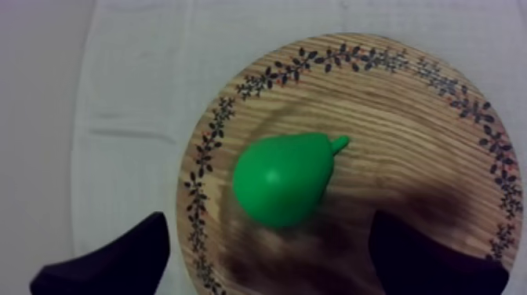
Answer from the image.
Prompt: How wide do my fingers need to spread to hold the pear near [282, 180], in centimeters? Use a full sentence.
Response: The width of the pear near [282, 180] is 7.2 cm.

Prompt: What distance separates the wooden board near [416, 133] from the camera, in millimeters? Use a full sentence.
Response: The wooden board near [416, 133] is at a depth of 231 mm.

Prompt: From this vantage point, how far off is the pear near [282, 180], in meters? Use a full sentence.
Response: The camera is separated from the pear near [282, 180] by 0.222 m.

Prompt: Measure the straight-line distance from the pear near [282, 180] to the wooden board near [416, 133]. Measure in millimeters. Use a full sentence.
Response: In the real scene, the pear near [282, 180] and the wooden board near [416, 133] are separated by 119 mm, point to point.

